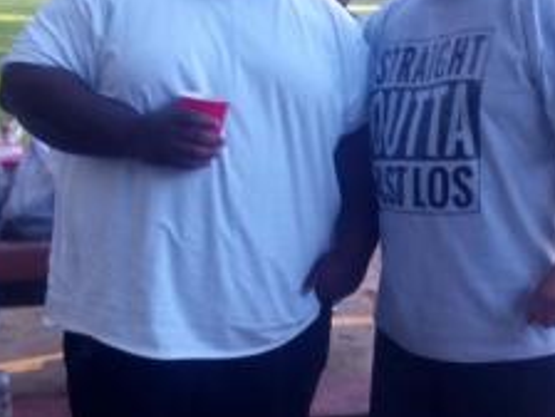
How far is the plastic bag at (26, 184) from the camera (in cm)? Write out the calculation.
Opposite edges: (33, 138), (24, 240)
Physical span: about 31.1 cm
Span in pixels = sqrt((33 - 24)^2 + (240 - 138)^2) = 102 px
Focal length: about 1310 px
Depth = focal length * physical span / span in pixels = 1310 * 31.1 / 102 = 399.4 cm
